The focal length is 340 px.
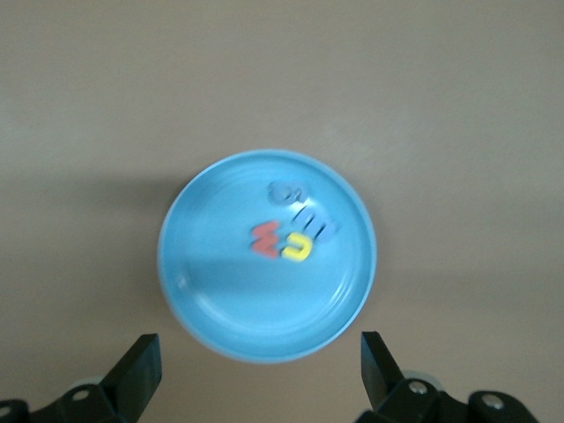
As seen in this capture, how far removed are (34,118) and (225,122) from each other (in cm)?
17.7

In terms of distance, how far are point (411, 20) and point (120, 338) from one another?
16.35 inches

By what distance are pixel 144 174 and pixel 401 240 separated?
0.839 ft

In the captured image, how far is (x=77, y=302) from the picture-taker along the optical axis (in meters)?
0.334

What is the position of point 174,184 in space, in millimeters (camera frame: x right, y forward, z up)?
(-105, 324, 27)

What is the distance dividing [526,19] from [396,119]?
0.148 m

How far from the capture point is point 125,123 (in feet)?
1.039

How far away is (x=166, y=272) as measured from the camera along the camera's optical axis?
0.313m

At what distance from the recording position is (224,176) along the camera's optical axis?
0.313 m

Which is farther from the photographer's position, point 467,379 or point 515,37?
point 467,379

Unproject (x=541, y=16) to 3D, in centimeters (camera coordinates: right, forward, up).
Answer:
(23.7, 31.2, 18.1)

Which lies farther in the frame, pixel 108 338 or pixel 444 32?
pixel 108 338

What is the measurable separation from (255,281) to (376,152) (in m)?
0.171

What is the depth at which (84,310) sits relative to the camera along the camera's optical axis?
0.335 meters

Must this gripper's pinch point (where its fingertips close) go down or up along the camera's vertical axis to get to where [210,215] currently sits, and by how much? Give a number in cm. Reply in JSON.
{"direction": "up", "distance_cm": 5.7}

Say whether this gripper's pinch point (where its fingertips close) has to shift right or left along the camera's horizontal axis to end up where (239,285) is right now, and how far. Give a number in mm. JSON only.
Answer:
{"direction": "left", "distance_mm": 33}

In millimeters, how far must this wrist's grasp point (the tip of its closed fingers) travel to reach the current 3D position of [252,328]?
176

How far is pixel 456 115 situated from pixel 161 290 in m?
0.332

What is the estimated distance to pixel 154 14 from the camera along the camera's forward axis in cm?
30.6

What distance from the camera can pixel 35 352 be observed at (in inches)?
13.33

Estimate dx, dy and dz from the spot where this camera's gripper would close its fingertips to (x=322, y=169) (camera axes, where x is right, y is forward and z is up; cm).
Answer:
(4.5, 13.8, 9.8)

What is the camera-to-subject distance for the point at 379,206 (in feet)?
1.086

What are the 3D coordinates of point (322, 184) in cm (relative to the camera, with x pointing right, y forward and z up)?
(3.6, 31.8, 2.6)

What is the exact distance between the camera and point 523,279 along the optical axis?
0.341m

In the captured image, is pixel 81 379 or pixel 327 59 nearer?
pixel 327 59
